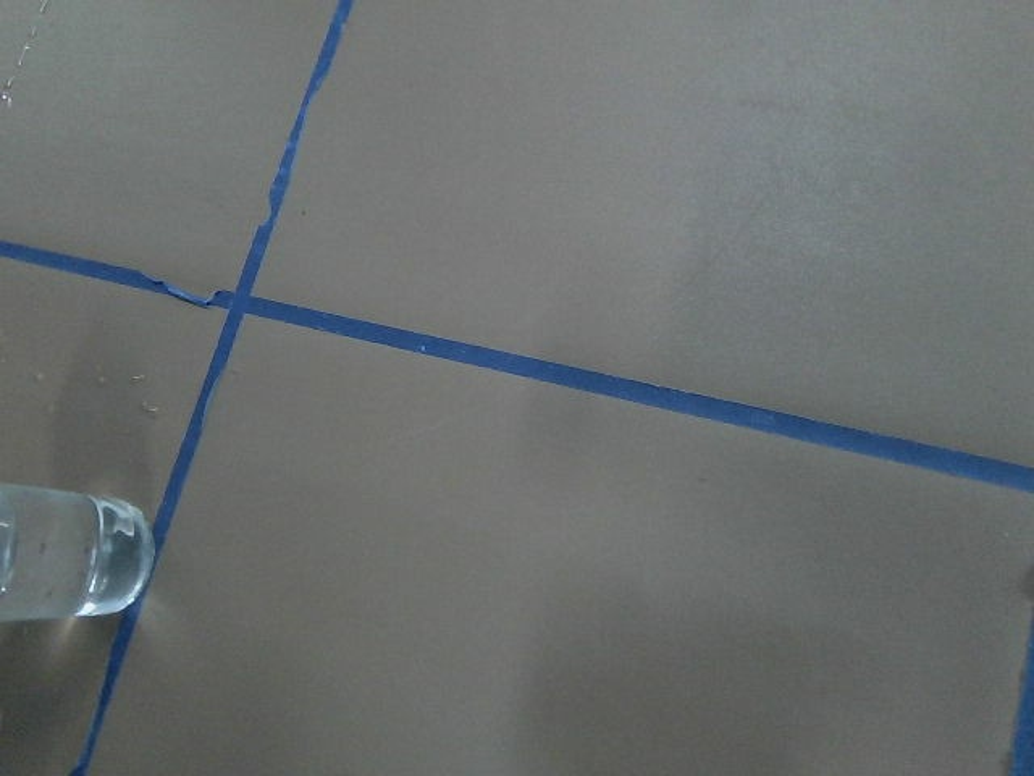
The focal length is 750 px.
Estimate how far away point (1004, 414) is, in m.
0.312
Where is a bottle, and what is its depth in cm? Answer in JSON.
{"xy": [76, 553], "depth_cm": 34.5}
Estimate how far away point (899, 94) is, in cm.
35.1
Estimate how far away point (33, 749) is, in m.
0.383
